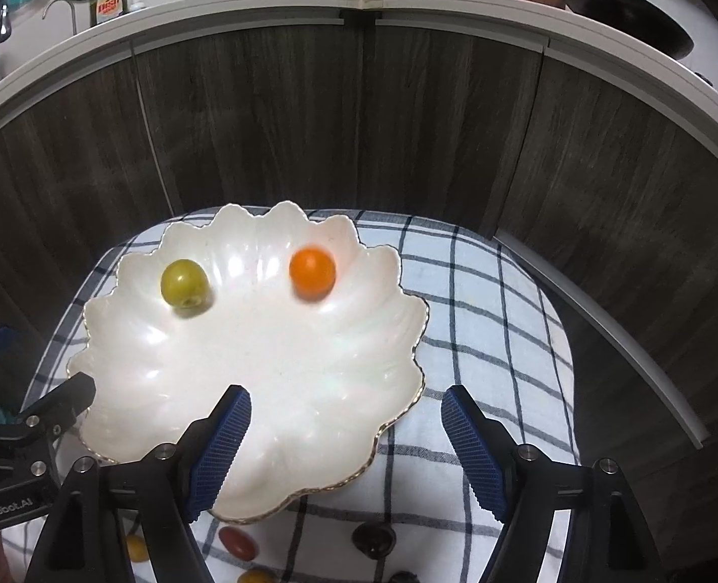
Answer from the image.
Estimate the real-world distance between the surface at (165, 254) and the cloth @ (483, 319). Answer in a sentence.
Taking depth into account, the surface at (165, 254) and the cloth @ (483, 319) are 32.3 centimeters apart.

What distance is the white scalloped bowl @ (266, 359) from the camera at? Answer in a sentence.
The camera sees the white scalloped bowl @ (266, 359) at a depth of 24.8 centimeters.

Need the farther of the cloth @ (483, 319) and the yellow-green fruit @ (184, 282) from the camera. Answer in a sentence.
Of the cloth @ (483, 319) and the yellow-green fruit @ (184, 282), the one farther from the camera is the cloth.

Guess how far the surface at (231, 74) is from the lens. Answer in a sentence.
The distance between the lens and the surface at (231, 74) is 39.7 centimeters.

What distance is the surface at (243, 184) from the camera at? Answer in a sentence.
By my estimate, the surface at (243, 184) is 55.7 centimeters from the camera.

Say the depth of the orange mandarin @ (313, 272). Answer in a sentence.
The orange mandarin @ (313, 272) has a depth from the camera of 27.1 centimeters.

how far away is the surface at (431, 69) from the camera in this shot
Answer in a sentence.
The camera is separated from the surface at (431, 69) by 42.3 centimeters.

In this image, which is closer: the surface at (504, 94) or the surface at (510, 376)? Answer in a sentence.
Weighing the surface at (504, 94) against the surface at (510, 376) for camera distance, the nearer is the surface at (510, 376).

